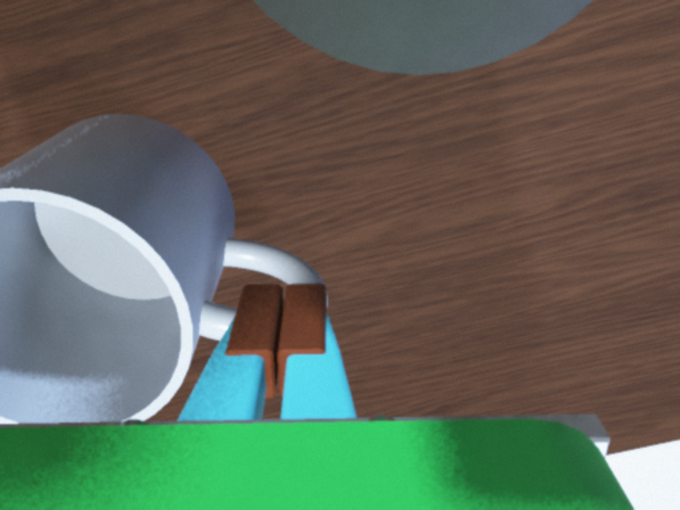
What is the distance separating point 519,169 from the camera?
221mm

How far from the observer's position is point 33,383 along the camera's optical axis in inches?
7.18

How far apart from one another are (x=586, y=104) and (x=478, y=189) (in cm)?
4.7

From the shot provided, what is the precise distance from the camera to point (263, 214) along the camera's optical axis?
8.93 inches

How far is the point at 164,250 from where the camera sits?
15.0 centimetres

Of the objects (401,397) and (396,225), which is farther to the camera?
(401,397)

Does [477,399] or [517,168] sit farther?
[477,399]

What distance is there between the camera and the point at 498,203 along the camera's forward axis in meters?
0.227

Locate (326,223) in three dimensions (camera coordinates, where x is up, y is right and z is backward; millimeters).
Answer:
(12, -5, -229)

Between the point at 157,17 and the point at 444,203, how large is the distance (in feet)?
0.394

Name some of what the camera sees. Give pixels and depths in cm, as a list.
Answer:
- mug [98, 287]: 23.5 cm

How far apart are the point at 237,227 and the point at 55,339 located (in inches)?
2.93

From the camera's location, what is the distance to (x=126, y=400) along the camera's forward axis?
178 mm

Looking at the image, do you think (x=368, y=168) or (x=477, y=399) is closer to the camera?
(x=368, y=168)

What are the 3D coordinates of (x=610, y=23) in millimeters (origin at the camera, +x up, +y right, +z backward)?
(78, 91, -199)

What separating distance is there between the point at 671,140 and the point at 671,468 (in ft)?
0.550

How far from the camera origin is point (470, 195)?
225 mm

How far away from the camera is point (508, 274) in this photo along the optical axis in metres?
0.240
